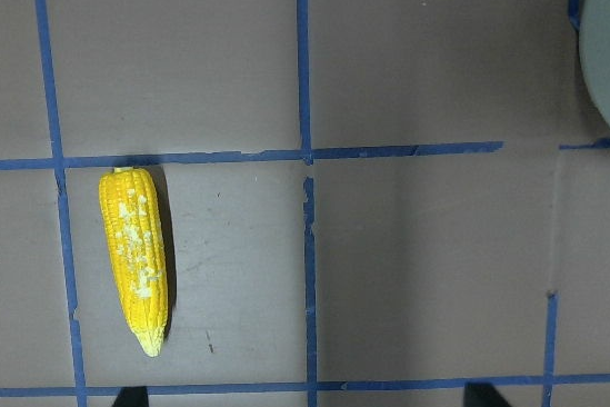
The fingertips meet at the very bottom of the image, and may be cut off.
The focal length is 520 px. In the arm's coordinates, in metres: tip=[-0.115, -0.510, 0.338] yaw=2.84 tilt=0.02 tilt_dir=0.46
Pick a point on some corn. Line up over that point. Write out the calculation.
Corn: pixel (127, 190)
Going straight down, the gripper lands at: (282, 226)
Gap right in the picture ≈ -0.136 m
Gap up in the picture ≈ 0.043 m
Picture right, in the arm's axes = (cos(yaw), sin(yaw)) = (cos(2.84), sin(2.84)) = (-0.955, 0.297)
Picture up, in the arm's axes = (-sin(yaw), cos(yaw)) = (-0.297, -0.955)
Move = gap right × picture right + gap up × picture up = -0.136 × (-0.955, 0.297) + 0.043 × (-0.297, -0.955) = (0.117, -0.081) m
Goal = tip + move = (-0.115, -0.510) + (0.117, -0.081) = (0.002, -0.591) m
Distance to move = √(0.117² + (-0.081)²) = 0.142 m
Lined up before the move (within 0.02 m)? 0.142 ≥ 0.02, so no
